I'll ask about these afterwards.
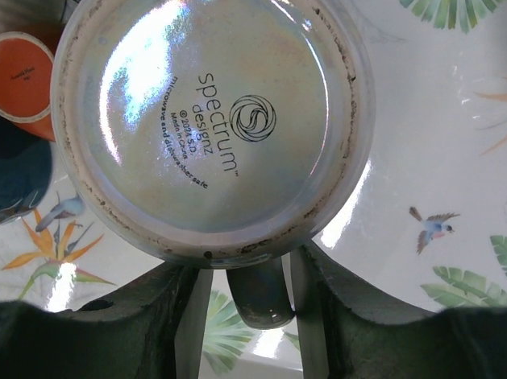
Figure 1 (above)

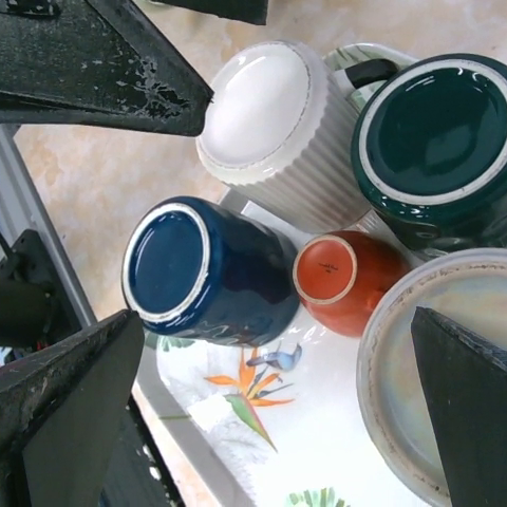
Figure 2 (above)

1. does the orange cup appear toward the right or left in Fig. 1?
left
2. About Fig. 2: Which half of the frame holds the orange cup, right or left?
right
